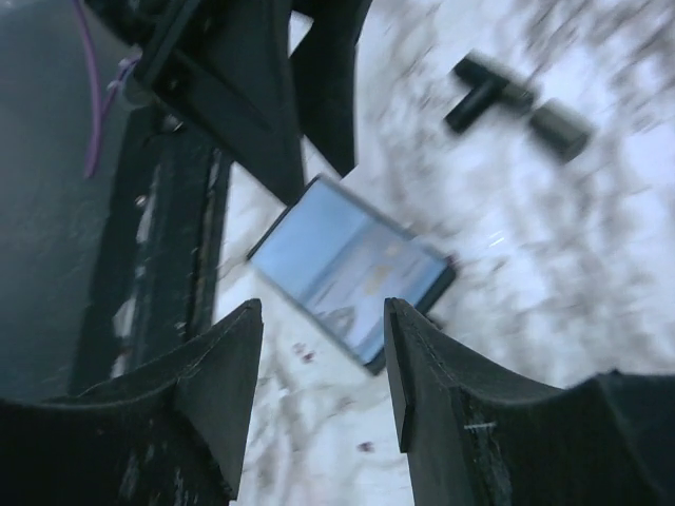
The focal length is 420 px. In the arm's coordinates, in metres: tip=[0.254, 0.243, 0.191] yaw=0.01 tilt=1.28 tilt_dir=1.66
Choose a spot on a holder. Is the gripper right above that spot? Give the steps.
Holder: at (348, 269)
Going straight down, the gripper lands at: (399, 369)
Error right in the image ~ -0.033 m
Error up in the image ~ 0.077 m
Image right, in the arm's axes = (cos(yaw), sin(yaw)) = (cos(0.01), sin(0.01)) = (1.000, 0.010)
Image up, in the arm's axes = (-sin(yaw), cos(yaw)) = (-0.010, 1.000)
Move = error right * image right + error up * image up = -0.033 * (1.000, 0.010) + 0.077 * (-0.010, 1.000) = (-0.034, 0.077) m
Goal = tip + move = (0.254, 0.243) + (-0.034, 0.077) = (0.220, 0.320) m
Distance to move = sqrt((-0.034)**2 + 0.077**2) = 0.084 m
Lined up (within 0.02 m)? 0.084 >= 0.02, so no
